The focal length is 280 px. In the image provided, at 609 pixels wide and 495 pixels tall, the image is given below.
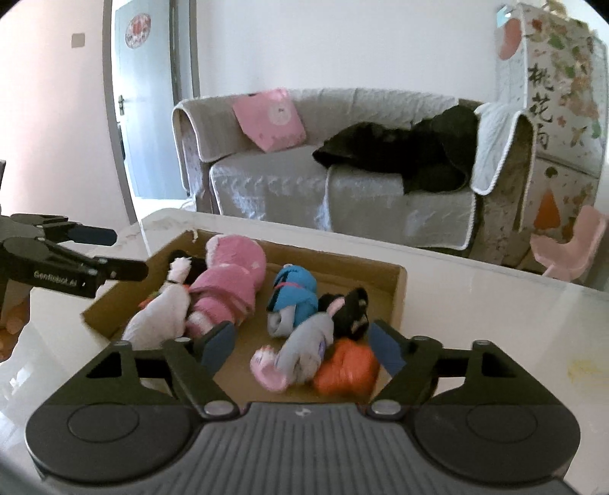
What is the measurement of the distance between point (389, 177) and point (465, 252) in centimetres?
42.4

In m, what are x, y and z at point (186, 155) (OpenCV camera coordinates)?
(-0.599, -0.522, 1.293)

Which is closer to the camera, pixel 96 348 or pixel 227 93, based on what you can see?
pixel 96 348

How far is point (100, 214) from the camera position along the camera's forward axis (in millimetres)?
1235

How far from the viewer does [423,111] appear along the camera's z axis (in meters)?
1.228

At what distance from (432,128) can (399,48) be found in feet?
2.192

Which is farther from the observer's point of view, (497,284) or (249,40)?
(249,40)

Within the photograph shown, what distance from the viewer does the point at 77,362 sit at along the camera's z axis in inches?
9.59

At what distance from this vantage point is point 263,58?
1.469 m

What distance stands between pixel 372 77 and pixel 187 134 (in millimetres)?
1064

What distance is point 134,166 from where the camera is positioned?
2.083 m

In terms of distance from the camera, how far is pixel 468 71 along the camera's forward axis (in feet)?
3.660

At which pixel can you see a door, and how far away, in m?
(144,114), 1.781 m

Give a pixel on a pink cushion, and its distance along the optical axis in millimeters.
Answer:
(270, 118), 1380 millimeters

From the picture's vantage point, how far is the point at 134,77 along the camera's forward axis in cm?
162.3

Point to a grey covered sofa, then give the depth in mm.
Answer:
(324, 178), 1087 mm

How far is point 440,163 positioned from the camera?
0.922 m

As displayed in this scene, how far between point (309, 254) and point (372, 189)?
738 mm

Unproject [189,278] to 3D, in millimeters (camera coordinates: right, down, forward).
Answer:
(-148, 27, 347)

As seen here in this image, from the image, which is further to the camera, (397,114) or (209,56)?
(209,56)
